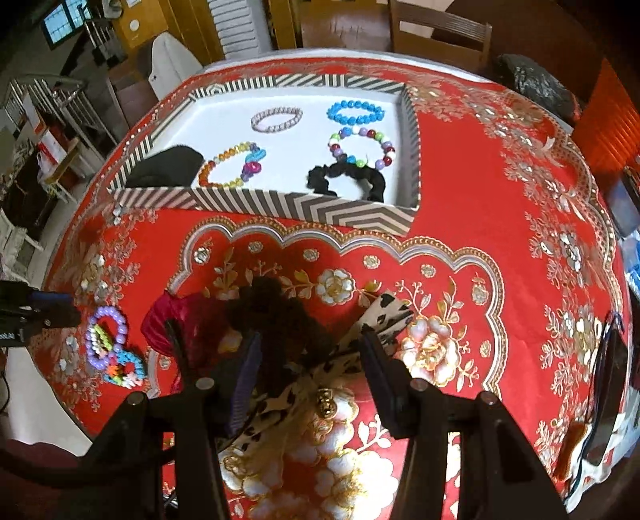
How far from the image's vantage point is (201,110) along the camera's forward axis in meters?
0.31

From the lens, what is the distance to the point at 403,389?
7.5cm

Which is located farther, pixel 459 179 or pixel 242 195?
pixel 459 179

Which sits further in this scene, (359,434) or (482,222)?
(482,222)

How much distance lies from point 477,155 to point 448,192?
0.317ft

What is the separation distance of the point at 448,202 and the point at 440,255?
0.06 m

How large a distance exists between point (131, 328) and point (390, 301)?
0.21m

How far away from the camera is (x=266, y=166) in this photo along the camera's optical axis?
0.742 ft

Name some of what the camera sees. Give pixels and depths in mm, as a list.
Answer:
- tray (304, 210): 180 mm

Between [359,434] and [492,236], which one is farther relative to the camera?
[492,236]

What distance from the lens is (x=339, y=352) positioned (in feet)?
0.44

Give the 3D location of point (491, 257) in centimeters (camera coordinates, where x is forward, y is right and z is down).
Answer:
(16.7, 15.6, -1.3)

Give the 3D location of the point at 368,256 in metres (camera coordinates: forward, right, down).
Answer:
(0.179, 0.044, -0.013)

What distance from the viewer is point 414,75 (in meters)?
0.32

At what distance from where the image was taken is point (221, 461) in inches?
5.06

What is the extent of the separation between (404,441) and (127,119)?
1408 millimetres

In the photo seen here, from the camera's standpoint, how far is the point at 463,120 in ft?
0.81

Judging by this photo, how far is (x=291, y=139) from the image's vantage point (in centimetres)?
24.1
